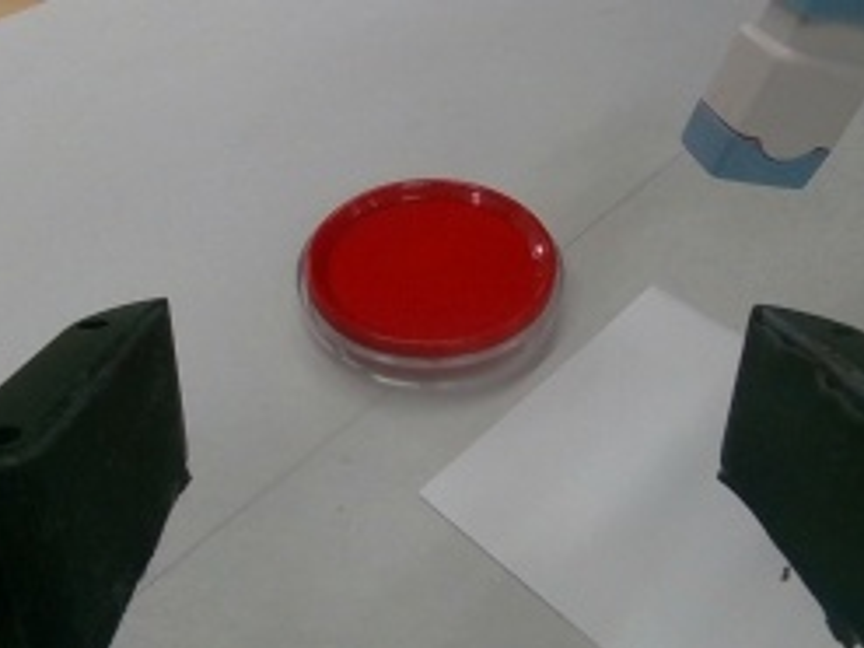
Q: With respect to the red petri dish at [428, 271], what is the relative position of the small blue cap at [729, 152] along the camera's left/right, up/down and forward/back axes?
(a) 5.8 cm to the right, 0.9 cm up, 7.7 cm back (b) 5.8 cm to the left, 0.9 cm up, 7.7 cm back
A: a
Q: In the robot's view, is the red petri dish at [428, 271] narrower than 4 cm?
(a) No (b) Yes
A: a
